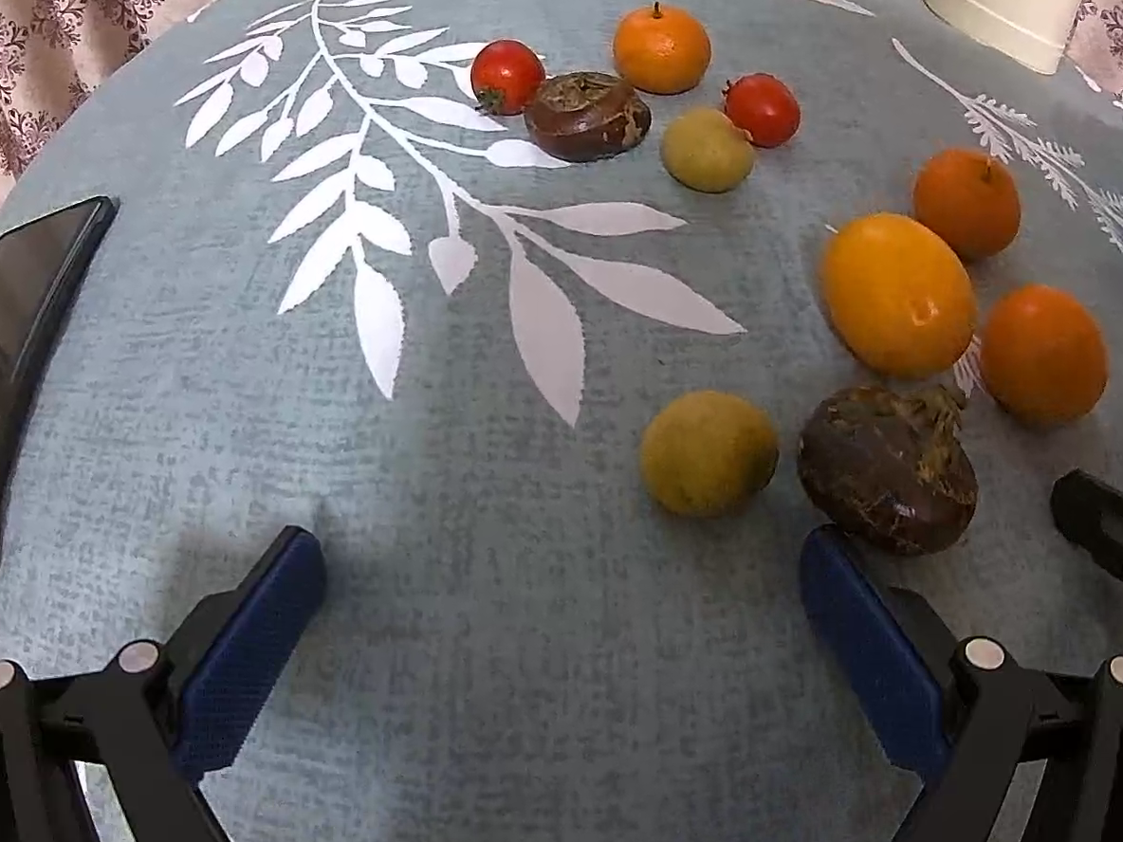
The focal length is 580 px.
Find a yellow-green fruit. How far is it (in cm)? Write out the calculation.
Pixel: (708, 452)
Edge pixels: (708, 390), (708, 518)
Size in the image = 518 - 390 = 128 px
Actual size ≈ 2.5 cm
Depth = focal length * actual size / size in the image = 580 * 2.5 / 128 = 11.3 cm
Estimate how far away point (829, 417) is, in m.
0.103
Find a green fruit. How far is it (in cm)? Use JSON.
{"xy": [708, 149], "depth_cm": 16.5}
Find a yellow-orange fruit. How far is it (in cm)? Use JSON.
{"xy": [897, 294], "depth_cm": 11.9}
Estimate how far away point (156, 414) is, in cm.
12.9
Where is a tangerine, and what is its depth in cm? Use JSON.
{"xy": [660, 49], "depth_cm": 19.7}
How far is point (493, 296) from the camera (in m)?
0.152
